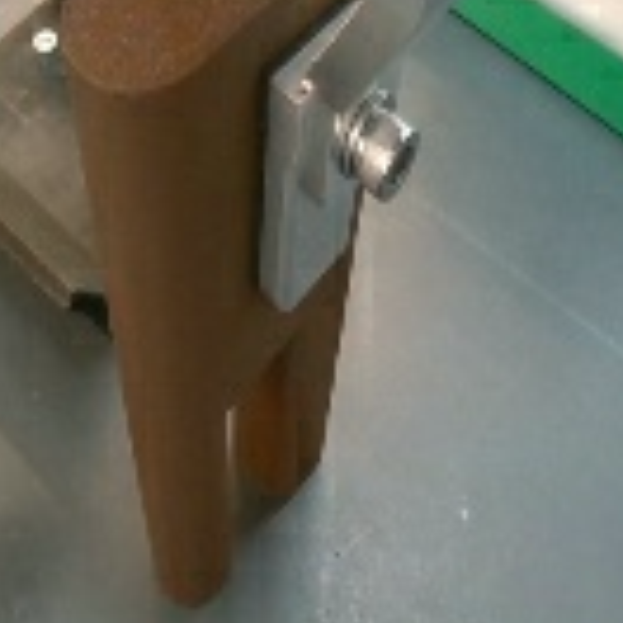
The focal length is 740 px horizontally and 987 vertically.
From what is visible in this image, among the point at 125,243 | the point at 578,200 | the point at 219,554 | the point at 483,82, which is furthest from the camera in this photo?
the point at 483,82

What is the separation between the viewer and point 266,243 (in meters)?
0.14

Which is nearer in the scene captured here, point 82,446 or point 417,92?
point 82,446

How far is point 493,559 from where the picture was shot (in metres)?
0.24

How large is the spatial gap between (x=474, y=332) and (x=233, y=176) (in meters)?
0.17

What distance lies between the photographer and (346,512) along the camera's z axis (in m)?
0.24

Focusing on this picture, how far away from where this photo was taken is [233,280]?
0.449 feet

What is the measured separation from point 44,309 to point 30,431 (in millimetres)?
38

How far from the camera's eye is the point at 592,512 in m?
0.25

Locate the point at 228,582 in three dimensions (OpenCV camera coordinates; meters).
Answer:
(-0.025, 0.062, 0.222)

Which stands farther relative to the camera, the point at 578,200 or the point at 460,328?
the point at 578,200

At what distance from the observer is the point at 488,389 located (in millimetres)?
263

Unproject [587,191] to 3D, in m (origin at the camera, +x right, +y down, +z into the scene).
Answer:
(0.108, -0.035, 0.309)

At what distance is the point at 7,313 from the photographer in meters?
0.26

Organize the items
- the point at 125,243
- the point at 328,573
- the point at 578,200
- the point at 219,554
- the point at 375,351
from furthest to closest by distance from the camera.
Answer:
the point at 578,200
the point at 375,351
the point at 328,573
the point at 219,554
the point at 125,243

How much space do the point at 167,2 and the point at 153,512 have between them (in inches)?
4.16

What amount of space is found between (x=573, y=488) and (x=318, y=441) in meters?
0.09

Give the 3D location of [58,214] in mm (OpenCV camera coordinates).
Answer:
(-95, -27, 268)

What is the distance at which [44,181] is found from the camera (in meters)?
0.28

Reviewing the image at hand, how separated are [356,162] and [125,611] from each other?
141 mm

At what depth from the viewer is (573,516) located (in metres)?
0.24

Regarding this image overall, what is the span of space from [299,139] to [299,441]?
0.372 ft

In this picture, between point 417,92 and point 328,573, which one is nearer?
point 328,573
